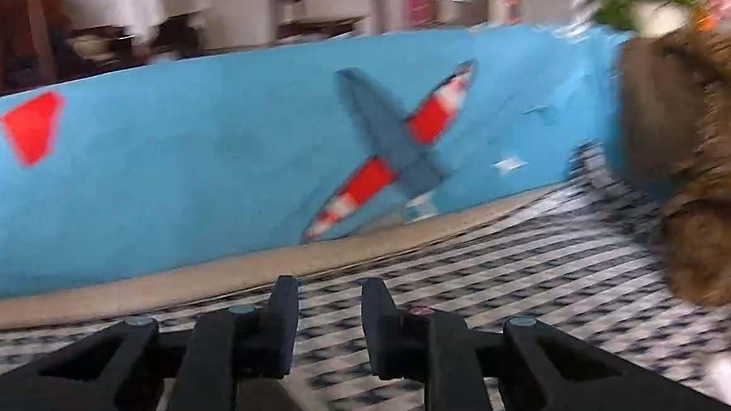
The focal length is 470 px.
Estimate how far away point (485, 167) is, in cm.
42.1
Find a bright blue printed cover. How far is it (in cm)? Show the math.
Position in the image: (163, 166)
Endpoints: (199, 59), (238, 253)
Size in pixels = √((238 - 199)² + (253 - 59)²) = 198 px
Physical size ≈ 16.2 cm
Distance from the camera = focal length × physical size / size in pixels = 470 × 16.2 / 198 = 38.5 cm
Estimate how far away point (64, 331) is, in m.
0.308
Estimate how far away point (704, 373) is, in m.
0.206
